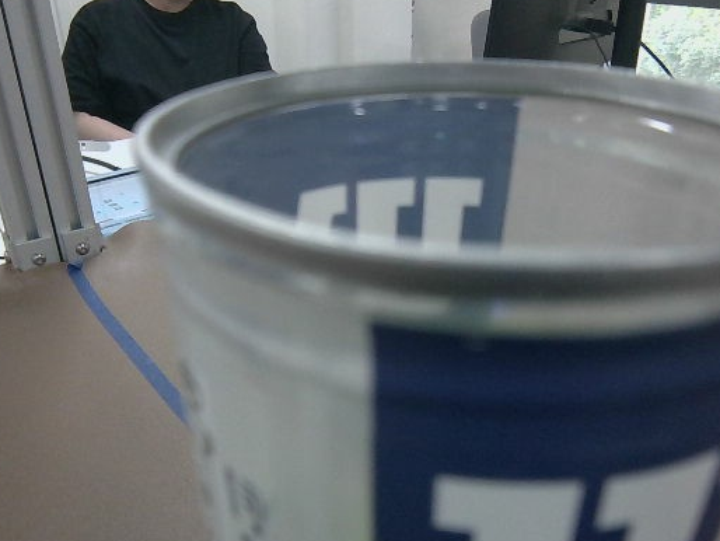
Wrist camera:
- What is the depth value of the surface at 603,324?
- Roughly 12.6 cm
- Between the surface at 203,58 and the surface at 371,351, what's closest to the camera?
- The surface at 371,351
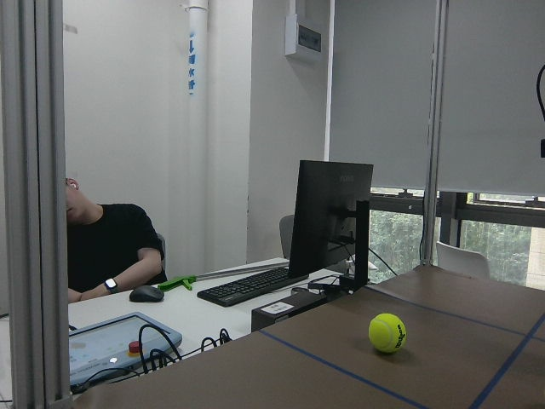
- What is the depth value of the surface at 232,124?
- Roughly 251.2 cm
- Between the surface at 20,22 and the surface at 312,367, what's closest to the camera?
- The surface at 20,22
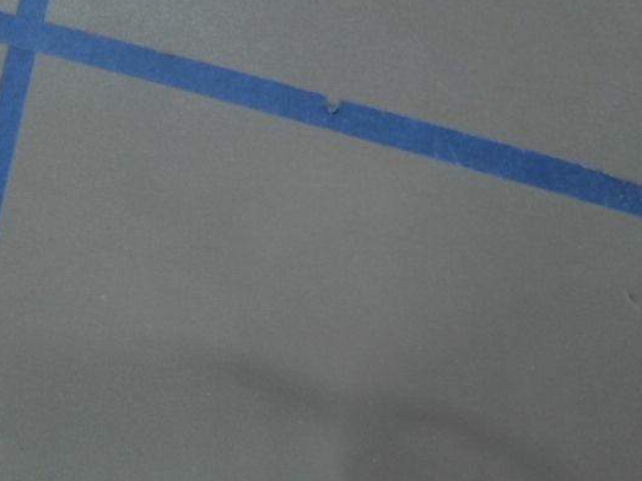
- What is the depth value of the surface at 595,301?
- Roughly 16.7 cm
